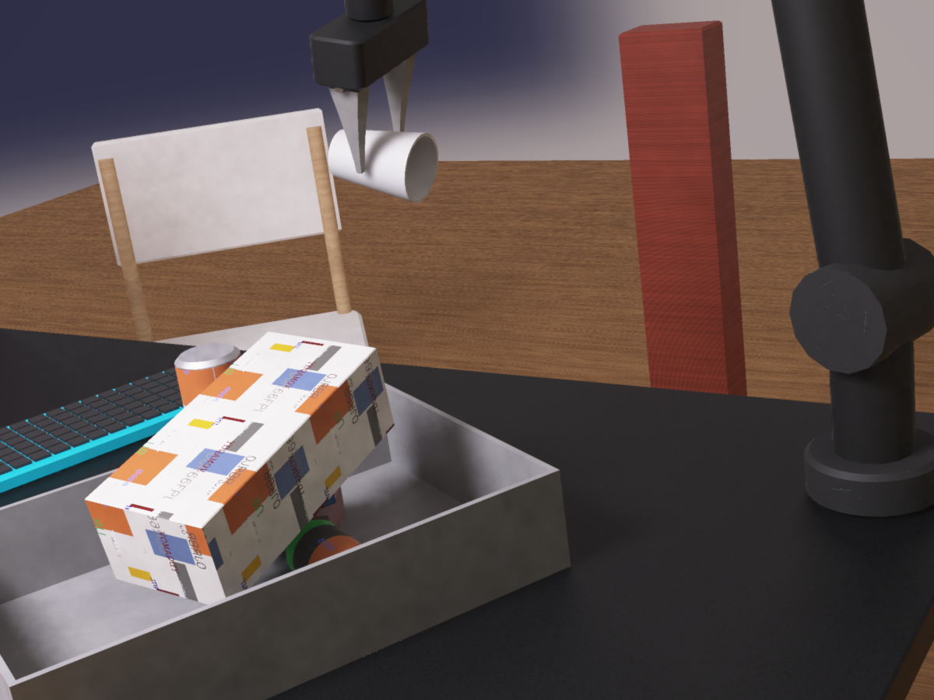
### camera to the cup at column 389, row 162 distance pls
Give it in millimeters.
The z-distance from the camera to the cup at column 389, row 162 is 1276 mm.

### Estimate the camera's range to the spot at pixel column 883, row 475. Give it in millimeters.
Looking through the camera, the spot at pixel column 883, row 475 is about 955 mm away.

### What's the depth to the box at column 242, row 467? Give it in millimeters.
Measured from the camera, the box at column 242, row 467 is 869 mm away.

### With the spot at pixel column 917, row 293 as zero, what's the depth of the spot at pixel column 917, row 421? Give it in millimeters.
The depth of the spot at pixel column 917, row 421 minus the depth of the spot at pixel column 917, row 293 comes out to 179 mm.

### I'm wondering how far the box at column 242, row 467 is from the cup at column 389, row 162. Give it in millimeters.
The distance of the cup at column 389, row 162 from the box at column 242, row 467 is about 483 mm.

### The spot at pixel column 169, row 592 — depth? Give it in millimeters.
The spot at pixel column 169, row 592 lies at roughly 882 mm from the camera.

